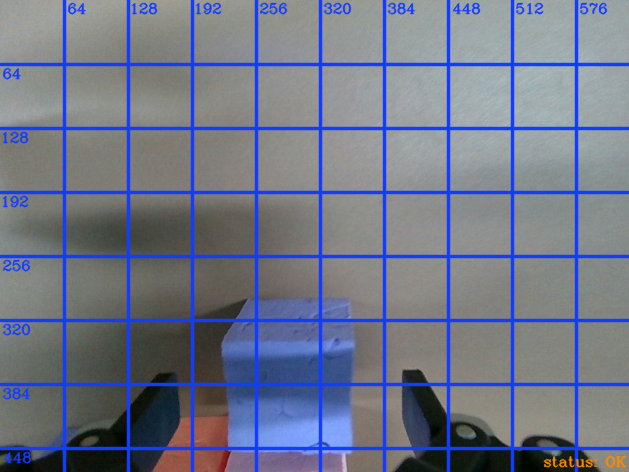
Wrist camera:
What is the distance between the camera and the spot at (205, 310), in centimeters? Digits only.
24

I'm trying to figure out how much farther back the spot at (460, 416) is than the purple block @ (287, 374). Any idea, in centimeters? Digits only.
7

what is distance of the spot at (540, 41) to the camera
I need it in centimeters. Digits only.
20

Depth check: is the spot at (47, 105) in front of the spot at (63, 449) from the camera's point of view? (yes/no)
No

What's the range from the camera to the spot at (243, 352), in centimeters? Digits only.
17

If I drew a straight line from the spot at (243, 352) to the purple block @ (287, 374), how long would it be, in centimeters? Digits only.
2

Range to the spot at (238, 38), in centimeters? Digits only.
20

